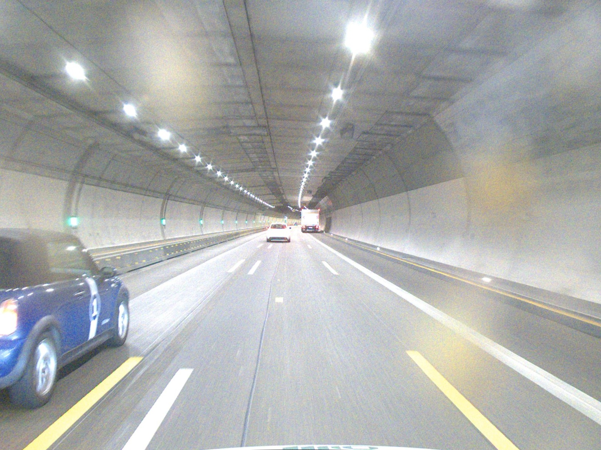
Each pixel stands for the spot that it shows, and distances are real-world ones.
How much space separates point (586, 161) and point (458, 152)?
793 cm

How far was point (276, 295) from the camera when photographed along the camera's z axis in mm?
12726

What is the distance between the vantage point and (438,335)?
27.8ft

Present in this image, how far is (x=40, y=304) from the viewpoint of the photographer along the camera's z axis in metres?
4.90

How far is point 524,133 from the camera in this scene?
48.8 ft

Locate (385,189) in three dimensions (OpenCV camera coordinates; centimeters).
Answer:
(510, -203, 3619)

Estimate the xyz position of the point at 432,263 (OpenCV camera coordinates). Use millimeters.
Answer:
(4876, 1349, 22498)

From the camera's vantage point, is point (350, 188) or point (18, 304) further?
point (350, 188)

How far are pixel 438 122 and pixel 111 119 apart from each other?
11462 millimetres

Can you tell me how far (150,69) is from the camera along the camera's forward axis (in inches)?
608

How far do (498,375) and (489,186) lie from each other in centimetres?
1288

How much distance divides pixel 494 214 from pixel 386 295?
6.75 m

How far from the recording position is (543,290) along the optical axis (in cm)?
1337

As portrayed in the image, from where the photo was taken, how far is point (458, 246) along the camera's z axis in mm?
21401

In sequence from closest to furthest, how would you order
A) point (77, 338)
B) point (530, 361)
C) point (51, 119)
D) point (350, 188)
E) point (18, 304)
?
point (18, 304)
point (77, 338)
point (530, 361)
point (51, 119)
point (350, 188)

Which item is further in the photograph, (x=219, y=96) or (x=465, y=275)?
(x=219, y=96)

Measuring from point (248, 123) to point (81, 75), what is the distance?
10143 mm

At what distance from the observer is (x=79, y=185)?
2742cm

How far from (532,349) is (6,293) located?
5.98 metres

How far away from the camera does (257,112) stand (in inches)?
866

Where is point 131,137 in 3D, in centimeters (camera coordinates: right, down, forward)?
(-716, -353, 2563)

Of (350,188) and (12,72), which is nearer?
(12,72)

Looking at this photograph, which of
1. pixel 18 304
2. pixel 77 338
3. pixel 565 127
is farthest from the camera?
pixel 565 127
